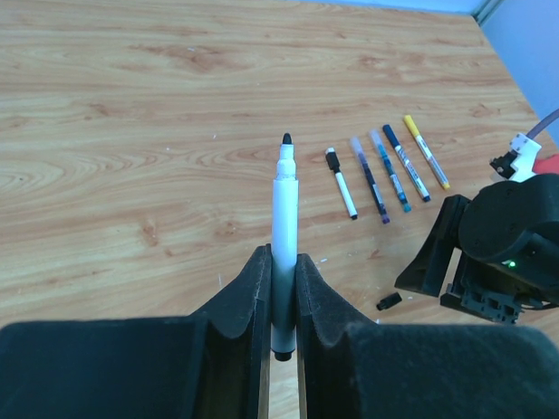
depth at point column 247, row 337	67 mm
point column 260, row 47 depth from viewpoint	581 mm
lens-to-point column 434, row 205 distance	535 mm
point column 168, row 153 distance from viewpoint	451 mm
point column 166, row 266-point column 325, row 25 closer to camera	point column 166, row 266
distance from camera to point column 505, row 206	227 mm
